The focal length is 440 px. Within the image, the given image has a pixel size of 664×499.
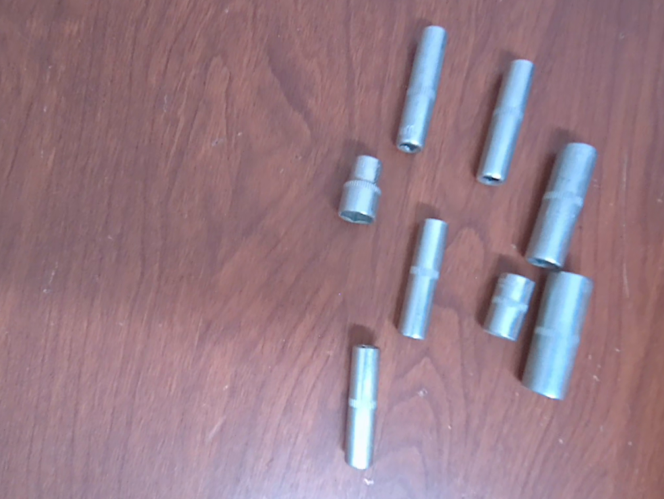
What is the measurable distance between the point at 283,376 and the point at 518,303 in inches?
4.01

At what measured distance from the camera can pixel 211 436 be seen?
0.591 ft

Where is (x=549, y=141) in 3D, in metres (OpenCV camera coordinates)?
(0.095, -0.044, 0.204)

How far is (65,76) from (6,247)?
71 millimetres

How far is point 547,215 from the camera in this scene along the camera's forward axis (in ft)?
0.632

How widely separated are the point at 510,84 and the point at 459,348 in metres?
0.107

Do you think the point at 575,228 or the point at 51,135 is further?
the point at 575,228

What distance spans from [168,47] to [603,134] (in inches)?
7.59

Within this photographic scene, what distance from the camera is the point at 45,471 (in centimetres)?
17.2

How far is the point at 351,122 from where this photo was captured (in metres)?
0.194

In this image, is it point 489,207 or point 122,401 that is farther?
point 489,207

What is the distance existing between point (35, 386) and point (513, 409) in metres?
0.204

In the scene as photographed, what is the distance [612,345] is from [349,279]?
0.122 metres

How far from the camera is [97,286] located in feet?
0.583

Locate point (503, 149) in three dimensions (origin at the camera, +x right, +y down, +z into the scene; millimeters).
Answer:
(71, -38, 191)

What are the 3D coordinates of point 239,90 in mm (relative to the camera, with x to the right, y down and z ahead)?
(-40, -62, 188)

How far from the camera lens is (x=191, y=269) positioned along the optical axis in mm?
182

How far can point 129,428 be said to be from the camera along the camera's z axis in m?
0.176

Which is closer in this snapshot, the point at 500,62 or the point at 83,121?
the point at 83,121

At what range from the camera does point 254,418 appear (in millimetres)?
183

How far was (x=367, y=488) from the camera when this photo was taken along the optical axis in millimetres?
187
